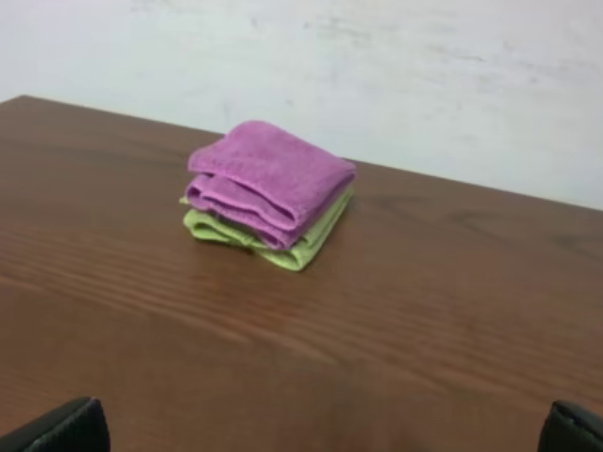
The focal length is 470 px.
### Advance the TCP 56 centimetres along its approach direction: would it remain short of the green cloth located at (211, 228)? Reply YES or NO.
NO

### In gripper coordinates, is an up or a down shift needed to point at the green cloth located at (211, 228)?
For pointing at the green cloth located at (211, 228), the required vertical shift in the end effector's frame is down.

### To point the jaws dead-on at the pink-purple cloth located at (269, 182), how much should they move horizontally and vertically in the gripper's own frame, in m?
Move the gripper 0.042 metres left and 0.042 metres down.

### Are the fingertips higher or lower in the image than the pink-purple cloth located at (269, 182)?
In the image, the fingertips appear lower than the pink-purple cloth located at (269, 182).

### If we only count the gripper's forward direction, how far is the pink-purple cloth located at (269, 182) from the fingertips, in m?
Around 0.299 metres forward.

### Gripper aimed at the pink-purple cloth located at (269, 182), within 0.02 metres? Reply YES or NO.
NO

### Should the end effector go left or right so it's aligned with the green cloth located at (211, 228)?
Confirmed: left.

